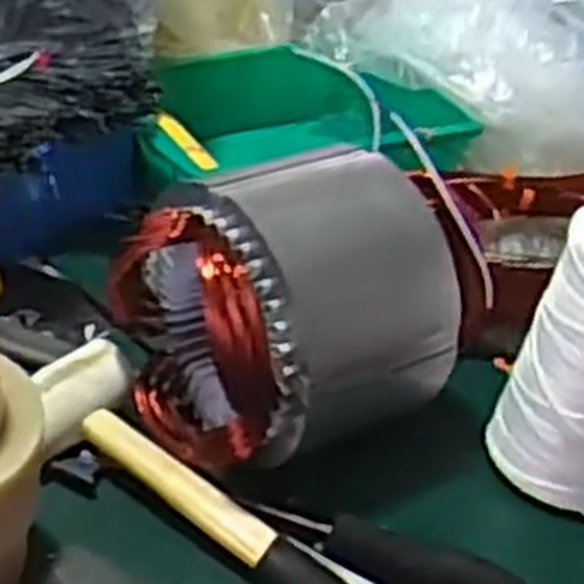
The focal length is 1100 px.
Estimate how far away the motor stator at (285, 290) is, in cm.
60.1
